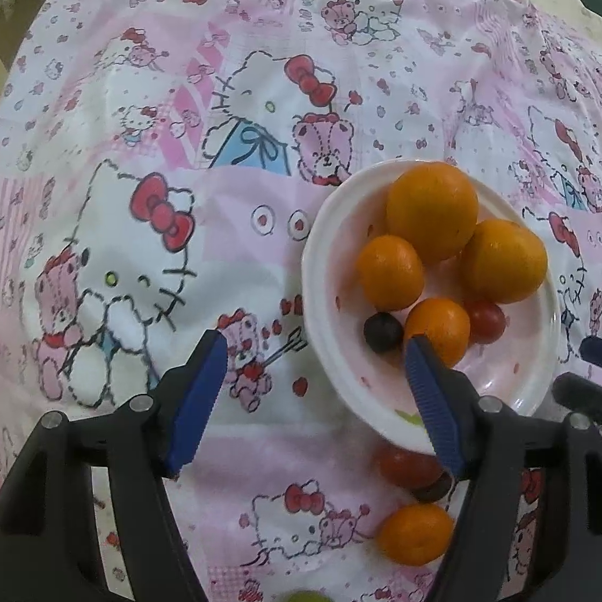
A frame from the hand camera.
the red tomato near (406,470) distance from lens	14.8 centimeters.
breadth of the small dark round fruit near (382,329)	2.3 centimeters.
